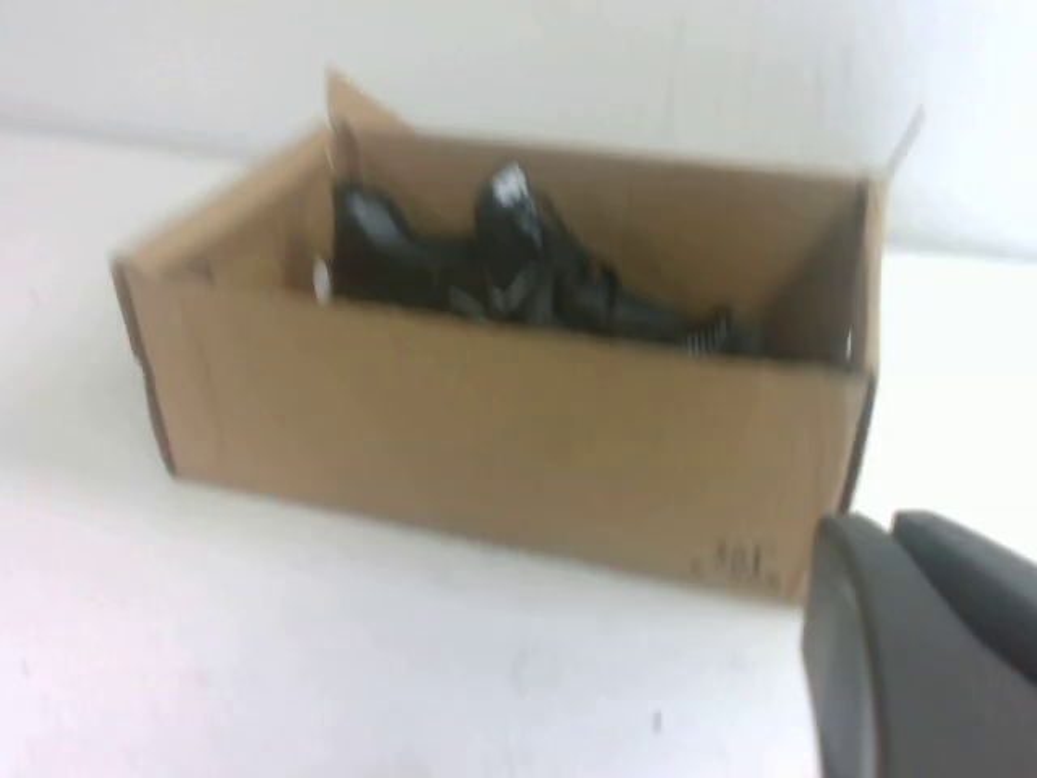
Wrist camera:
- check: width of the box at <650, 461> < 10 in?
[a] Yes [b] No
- b
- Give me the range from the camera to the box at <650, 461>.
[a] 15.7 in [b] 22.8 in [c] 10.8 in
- a
